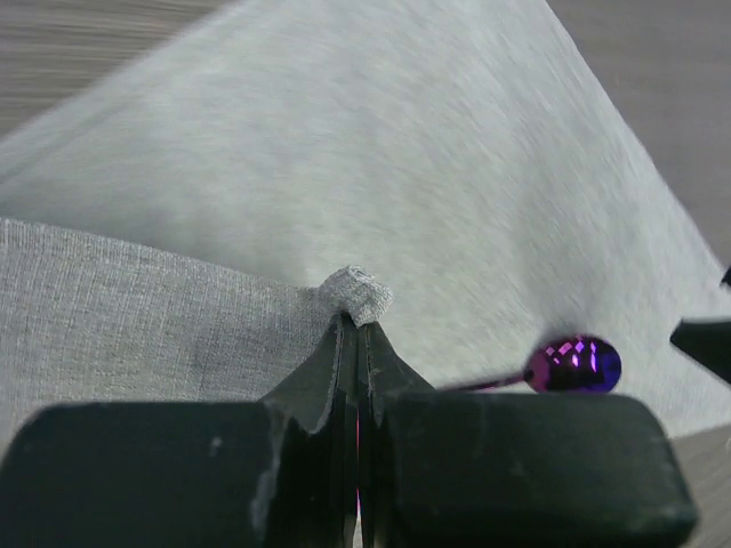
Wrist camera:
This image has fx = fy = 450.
- Depth order question: does point x=85, y=362 come after point x=623, y=215 going away from the camera?
- No
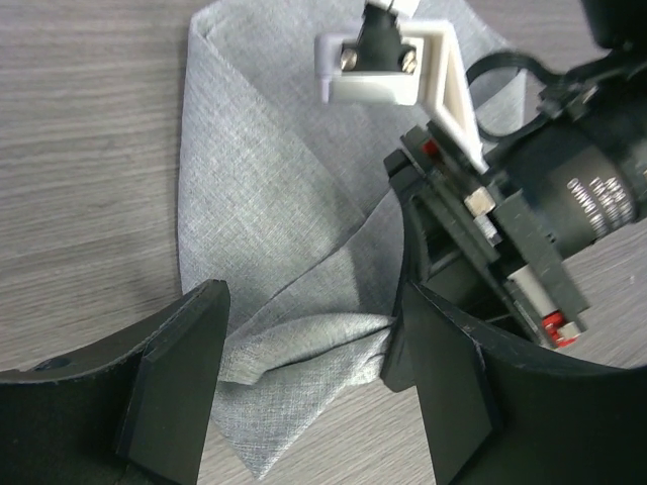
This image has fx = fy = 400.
- Depth order question: does point x=619, y=70 come after point x=189, y=158 going away from the camera?
- No
